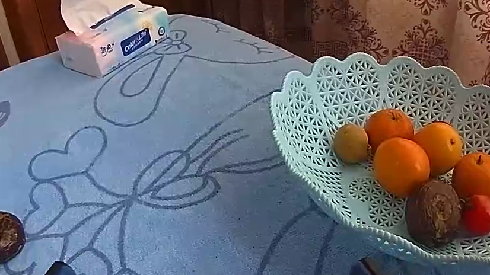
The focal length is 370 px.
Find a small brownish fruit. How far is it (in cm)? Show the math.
Pixel: (351, 143)
Edge pixels: (350, 123), (350, 165)
Size in the image = 165 − 123 = 42 px
Real size ≈ 3.0 cm
Distance = focal length × real size / size in the image = 370 × 3.0 / 42 = 26.4 cm
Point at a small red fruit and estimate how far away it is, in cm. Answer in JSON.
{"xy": [479, 214], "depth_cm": 18.2}
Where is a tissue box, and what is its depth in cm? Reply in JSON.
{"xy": [115, 44], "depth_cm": 41.6}
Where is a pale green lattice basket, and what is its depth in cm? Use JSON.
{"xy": [335, 80], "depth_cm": 28.3}
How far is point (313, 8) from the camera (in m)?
0.927
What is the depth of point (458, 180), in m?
0.210
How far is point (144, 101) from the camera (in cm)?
35.7
